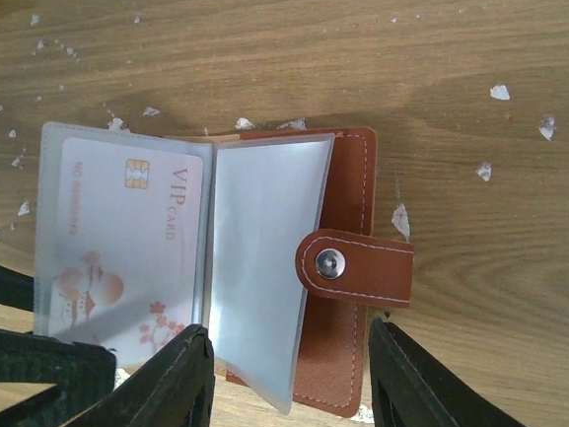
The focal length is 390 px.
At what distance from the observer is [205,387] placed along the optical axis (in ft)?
0.31

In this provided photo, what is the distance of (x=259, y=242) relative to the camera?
0.14 meters

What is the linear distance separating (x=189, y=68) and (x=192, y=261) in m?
0.09

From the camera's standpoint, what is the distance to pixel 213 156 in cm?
16.9

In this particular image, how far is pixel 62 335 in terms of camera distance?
0.461 ft

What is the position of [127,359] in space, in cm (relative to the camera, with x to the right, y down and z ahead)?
(-6.2, 5.7, 15.1)

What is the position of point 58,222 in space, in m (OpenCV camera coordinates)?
(-0.081, 0.003, 0.139)

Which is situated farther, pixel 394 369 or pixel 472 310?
pixel 472 310

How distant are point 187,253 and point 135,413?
0.11m

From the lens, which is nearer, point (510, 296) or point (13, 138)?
point (510, 296)

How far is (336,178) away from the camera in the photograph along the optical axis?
0.471ft

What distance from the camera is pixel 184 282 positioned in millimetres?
164

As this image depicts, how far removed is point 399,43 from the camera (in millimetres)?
158

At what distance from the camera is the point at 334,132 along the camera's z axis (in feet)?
0.47

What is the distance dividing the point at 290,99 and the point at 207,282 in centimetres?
8.7

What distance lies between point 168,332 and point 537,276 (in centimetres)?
14.6

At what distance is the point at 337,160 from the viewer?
0.14 meters

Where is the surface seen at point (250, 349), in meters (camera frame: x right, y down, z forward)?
(-0.012, 0.050, 0.142)

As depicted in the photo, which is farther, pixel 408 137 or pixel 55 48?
pixel 55 48

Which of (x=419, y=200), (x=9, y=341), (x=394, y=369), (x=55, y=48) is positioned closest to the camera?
(x=394, y=369)

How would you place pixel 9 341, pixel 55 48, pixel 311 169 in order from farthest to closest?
pixel 55 48, pixel 311 169, pixel 9 341

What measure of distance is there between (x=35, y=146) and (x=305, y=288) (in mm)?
171

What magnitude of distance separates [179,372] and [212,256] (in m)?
0.09
